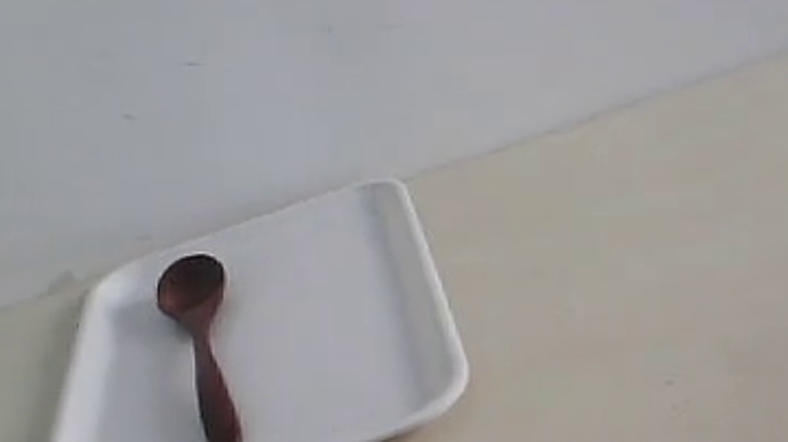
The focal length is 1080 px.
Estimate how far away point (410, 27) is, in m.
0.62
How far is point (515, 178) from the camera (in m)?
0.64
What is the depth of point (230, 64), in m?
0.62
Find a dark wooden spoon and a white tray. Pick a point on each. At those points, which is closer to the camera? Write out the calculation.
Dark wooden spoon: at (191, 287), depth ≈ 59.7 cm
White tray: at (335, 340), depth ≈ 53.8 cm
Comparison: 53.8 < 59.7
Closer to the camera: white tray
